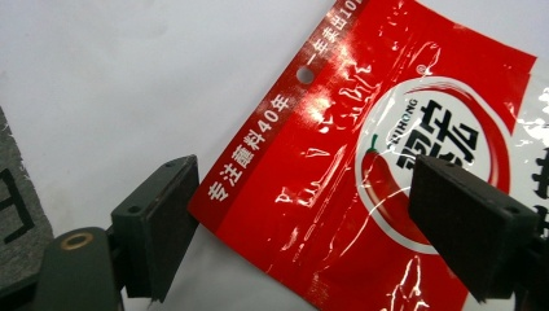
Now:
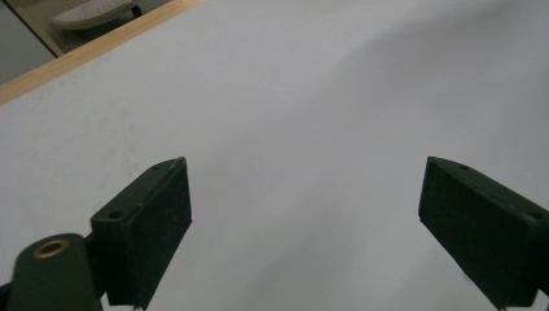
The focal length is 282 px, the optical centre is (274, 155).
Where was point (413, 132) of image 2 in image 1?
out of view
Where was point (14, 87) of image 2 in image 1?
out of view
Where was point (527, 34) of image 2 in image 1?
out of view
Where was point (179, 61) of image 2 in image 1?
out of view
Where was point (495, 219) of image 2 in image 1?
on the gripper
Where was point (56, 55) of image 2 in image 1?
out of view
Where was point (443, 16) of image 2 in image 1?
out of view
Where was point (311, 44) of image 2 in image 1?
out of view
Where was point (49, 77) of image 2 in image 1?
out of view
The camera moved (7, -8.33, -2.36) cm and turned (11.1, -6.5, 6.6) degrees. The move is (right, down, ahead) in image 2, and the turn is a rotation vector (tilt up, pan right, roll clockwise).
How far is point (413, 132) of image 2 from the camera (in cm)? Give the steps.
In image 1: out of view, so can't triangulate
Estimated depth ≈ 20.4 cm
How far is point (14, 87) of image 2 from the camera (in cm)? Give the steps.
In image 1: out of view, so can't triangulate
Estimated depth ≈ 34.4 cm
